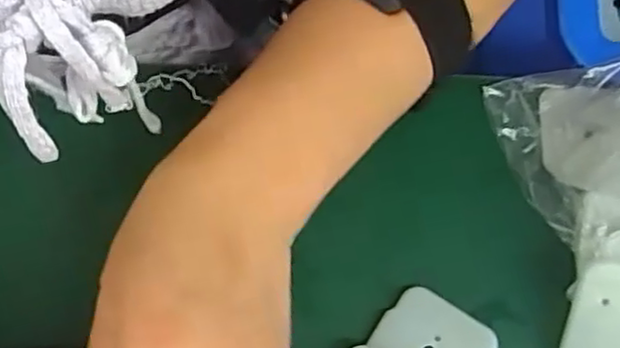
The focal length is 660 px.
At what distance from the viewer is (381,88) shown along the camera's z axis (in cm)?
25.1

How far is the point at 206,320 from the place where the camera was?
205mm

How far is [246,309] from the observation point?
0.717ft

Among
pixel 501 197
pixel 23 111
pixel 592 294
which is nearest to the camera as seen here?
pixel 23 111

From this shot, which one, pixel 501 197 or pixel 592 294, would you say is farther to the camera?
pixel 501 197

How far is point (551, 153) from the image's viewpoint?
32.0 centimetres

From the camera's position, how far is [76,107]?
0.708 feet

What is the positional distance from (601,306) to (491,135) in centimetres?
8.9

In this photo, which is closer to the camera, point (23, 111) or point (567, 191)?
point (23, 111)

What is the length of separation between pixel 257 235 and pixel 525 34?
216mm

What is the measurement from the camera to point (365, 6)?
0.799ft

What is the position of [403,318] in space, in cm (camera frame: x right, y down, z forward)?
(3.9, 6.2, 28.4)

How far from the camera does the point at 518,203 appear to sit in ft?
1.025

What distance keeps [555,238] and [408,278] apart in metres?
0.067

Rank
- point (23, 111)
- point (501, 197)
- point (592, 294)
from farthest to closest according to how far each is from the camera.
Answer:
point (501, 197) → point (592, 294) → point (23, 111)

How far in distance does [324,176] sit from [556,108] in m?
0.138

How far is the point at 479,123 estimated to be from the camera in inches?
12.68

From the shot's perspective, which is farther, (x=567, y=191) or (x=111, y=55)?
(x=567, y=191)

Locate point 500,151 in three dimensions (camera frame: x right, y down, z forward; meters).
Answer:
(0.086, -0.009, 0.319)

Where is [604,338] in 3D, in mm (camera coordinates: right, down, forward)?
(117, 67, 279)

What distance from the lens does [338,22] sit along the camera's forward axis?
0.244m

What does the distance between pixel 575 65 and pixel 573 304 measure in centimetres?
11.2

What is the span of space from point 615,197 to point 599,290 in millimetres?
38
